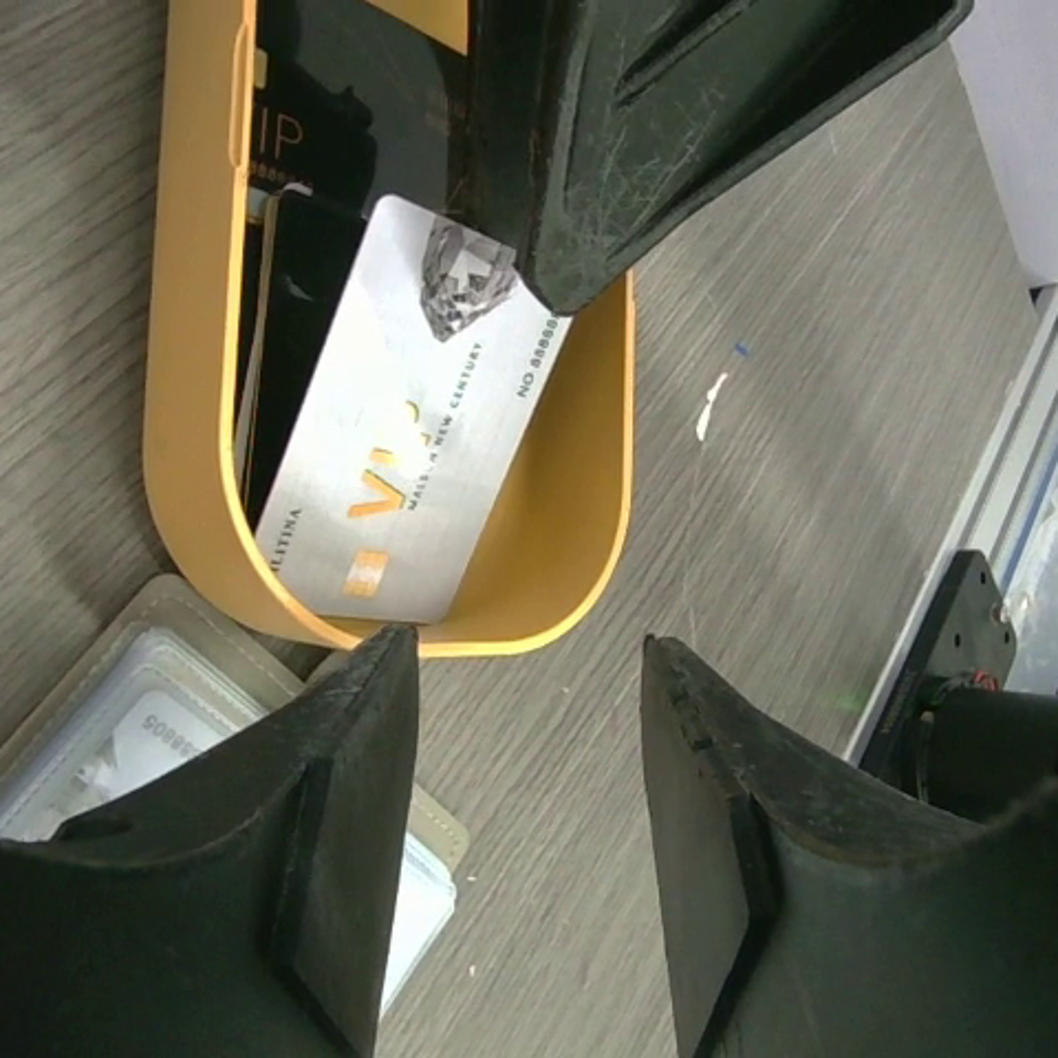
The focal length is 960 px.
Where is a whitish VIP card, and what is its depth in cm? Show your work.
Location: (441, 347)
Edges: (310, 386), (508, 465)
Size in pixels = sqrt((508 - 310)^2 + (465 - 386)^2) = 213 px
Physical size: about 4.7 cm
Depth = focal length * physical size / size in pixels = 960 * 4.7 / 213 = 21.2 cm
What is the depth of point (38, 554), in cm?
17.5
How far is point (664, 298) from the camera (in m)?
0.302
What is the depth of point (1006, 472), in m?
0.490
